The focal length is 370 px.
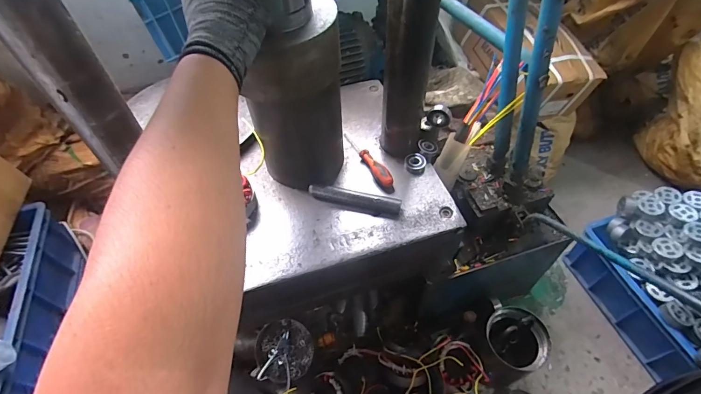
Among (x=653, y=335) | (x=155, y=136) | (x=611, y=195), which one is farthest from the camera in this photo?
(x=611, y=195)

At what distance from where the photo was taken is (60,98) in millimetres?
391

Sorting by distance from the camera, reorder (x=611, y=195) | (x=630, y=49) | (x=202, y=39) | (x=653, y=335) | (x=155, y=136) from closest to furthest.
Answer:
(x=155, y=136) < (x=202, y=39) < (x=653, y=335) < (x=630, y=49) < (x=611, y=195)

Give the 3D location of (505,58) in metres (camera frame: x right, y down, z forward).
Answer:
(0.242, -0.216, 0.577)

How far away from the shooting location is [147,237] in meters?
0.190

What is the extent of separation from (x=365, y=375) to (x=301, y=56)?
67.3 cm

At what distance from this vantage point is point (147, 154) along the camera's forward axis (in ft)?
0.782

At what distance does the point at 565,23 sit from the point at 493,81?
0.681m

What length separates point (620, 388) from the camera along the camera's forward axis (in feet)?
2.666

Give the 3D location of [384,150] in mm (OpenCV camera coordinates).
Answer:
(58, -80, 635)

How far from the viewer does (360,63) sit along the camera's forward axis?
867 millimetres

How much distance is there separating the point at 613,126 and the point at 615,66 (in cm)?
23.3

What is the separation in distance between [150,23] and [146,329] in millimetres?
688

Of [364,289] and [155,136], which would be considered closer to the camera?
[155,136]

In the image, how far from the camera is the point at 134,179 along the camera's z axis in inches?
8.87

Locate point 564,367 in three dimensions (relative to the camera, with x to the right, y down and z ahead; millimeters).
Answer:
(485, 388, 838)

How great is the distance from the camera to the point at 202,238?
205mm

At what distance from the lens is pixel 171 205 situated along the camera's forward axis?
0.208 meters

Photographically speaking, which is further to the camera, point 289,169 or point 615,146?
point 615,146

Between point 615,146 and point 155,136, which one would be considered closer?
point 155,136

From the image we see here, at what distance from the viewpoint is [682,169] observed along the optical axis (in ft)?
3.451

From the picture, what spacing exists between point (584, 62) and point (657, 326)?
25.67 inches
